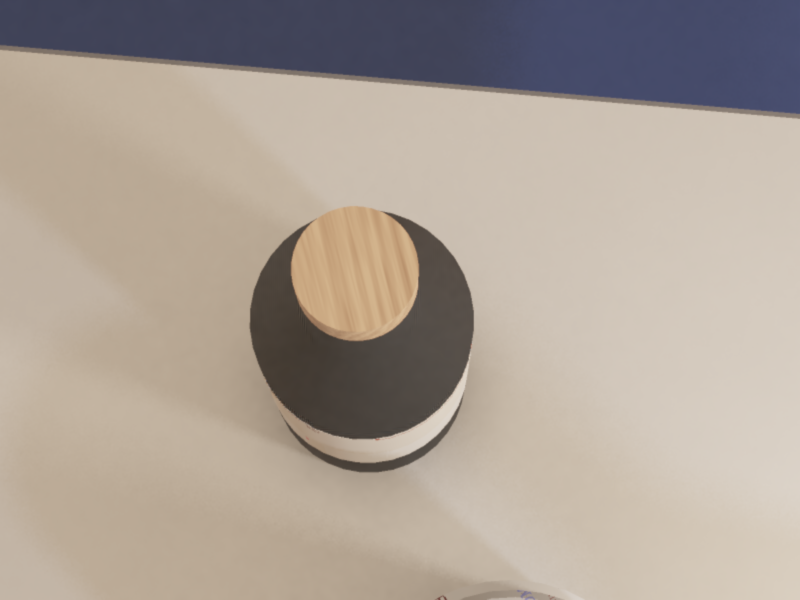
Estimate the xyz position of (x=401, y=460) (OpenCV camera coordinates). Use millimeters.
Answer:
(0, 49, 898)

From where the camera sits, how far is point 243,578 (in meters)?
0.917

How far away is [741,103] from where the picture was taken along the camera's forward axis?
1620 mm

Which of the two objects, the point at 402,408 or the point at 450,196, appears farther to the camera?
the point at 450,196

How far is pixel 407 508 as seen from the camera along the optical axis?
3.018 feet

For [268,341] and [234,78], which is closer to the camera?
[268,341]

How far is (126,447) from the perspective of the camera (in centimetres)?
92.3

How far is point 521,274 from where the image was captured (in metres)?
0.930

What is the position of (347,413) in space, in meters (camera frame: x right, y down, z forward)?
(-0.014, 0.030, 0.775)

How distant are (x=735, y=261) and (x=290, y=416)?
0.579ft

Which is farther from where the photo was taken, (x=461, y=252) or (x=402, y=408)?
(x=461, y=252)

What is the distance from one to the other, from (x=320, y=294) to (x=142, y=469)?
0.240 meters

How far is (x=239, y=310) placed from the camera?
0.929 meters

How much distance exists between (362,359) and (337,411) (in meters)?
0.036

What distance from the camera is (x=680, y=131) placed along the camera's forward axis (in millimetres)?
936

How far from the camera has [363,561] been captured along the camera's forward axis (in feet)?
3.011

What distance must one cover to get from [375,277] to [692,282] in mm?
252
